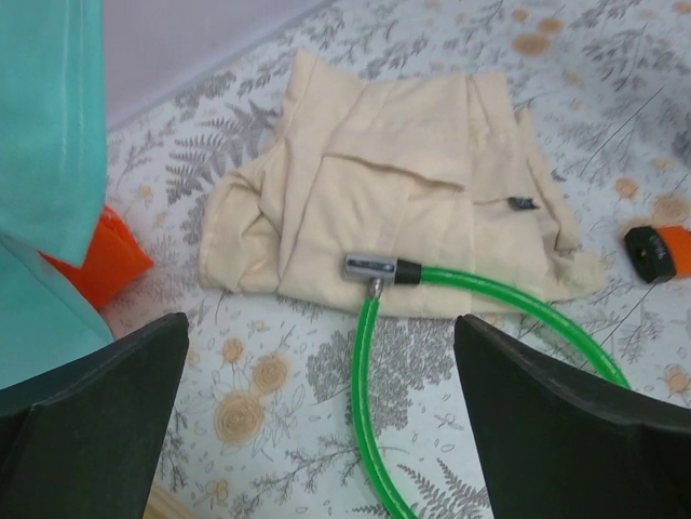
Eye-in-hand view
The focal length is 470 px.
### Which is closest to the gripper fingers — the beige cloth bag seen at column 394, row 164 or the small padlock seen at column 664, row 249?
the beige cloth bag

